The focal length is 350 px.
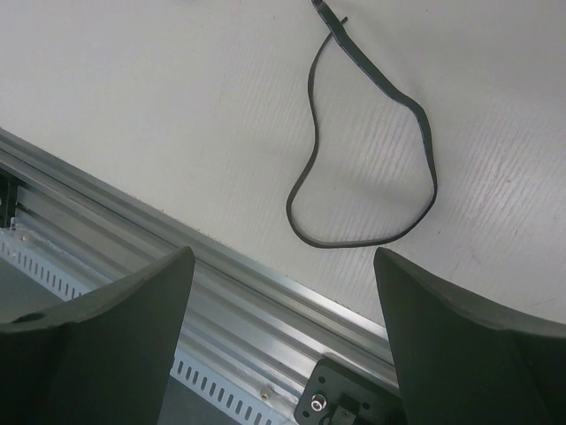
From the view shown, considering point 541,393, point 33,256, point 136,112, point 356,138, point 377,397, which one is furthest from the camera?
point 33,256

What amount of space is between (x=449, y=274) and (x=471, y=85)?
13.0 cm

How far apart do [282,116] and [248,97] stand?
3.4 centimetres

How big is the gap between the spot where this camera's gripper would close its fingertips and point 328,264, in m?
0.140

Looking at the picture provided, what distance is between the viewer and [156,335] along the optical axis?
0.109 meters

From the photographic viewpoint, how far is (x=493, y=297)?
9.43 inches

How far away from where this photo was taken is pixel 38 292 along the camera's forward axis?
1.441ft

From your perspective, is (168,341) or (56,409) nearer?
(56,409)

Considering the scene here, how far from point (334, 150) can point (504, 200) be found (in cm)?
12.1

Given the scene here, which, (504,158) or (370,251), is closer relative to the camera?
(504,158)

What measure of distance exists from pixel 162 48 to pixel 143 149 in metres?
0.094

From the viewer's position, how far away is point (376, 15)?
240 millimetres

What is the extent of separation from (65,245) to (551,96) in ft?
1.555

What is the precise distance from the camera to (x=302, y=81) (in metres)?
0.267

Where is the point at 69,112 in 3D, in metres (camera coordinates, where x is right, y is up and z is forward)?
(-0.231, 0.113, 0.367)

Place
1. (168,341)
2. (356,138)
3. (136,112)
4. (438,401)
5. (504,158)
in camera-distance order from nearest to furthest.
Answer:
(438,401) < (168,341) < (504,158) < (356,138) < (136,112)

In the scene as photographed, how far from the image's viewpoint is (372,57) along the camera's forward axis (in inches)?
9.63

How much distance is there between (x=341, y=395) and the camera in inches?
11.53

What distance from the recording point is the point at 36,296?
0.442m

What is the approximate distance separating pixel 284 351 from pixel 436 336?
0.245 m

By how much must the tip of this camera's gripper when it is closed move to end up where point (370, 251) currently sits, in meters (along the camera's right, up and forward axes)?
(0.069, -0.009, 0.118)

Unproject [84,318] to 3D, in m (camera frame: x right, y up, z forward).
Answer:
(-0.043, -0.022, 0.074)

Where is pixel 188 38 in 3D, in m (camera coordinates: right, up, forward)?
(-0.083, 0.155, 0.298)

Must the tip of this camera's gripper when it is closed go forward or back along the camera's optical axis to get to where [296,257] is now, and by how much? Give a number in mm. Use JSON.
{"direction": "forward", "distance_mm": 143}

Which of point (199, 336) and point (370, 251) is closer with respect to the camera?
point (370, 251)

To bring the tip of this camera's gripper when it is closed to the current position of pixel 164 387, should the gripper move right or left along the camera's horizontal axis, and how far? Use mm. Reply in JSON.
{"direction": "left", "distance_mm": 40}

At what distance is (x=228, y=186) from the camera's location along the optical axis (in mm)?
307
